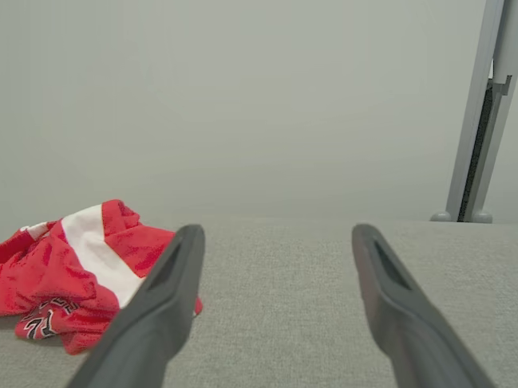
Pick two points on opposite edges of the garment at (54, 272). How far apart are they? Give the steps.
Actual size ≈ 12.1 cm
Opposite edges: (15, 332), (103, 202)
Size in pixels = √((103 − 15)² + (332 − 202)²) = 157 px
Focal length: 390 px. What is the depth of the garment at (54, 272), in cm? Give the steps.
Depth = focal length × actual size / size in pixels = 390 × 12.1 / 157 = 30.1 cm
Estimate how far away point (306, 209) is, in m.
0.819
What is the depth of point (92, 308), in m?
0.271
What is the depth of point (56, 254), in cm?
28.5
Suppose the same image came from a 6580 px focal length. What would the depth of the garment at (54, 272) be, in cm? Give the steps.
Depth = focal length × actual size / size in pixels = 6580 × 12.1 / 157 = 507.1 cm
